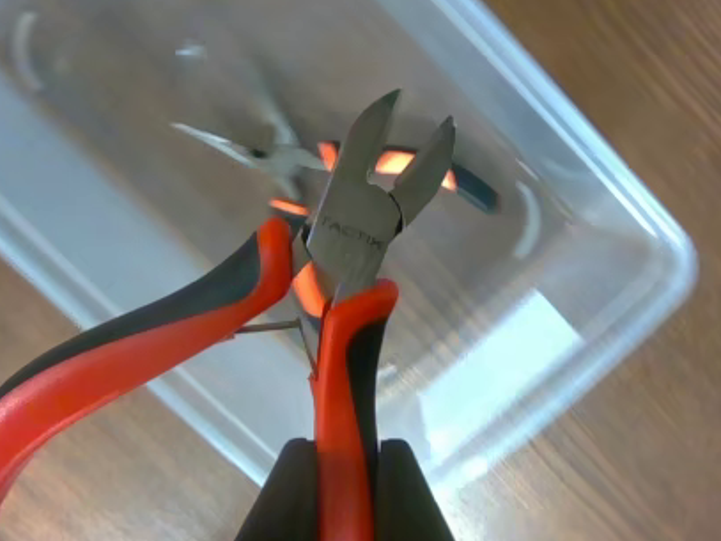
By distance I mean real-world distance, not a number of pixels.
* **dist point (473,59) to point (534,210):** 8 centimetres.
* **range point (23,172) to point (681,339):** 38 centimetres.
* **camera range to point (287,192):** 31 centimetres.
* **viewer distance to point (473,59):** 29 centimetres.
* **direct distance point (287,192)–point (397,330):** 10 centimetres.
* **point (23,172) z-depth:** 31 centimetres.
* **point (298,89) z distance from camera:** 30 centimetres.
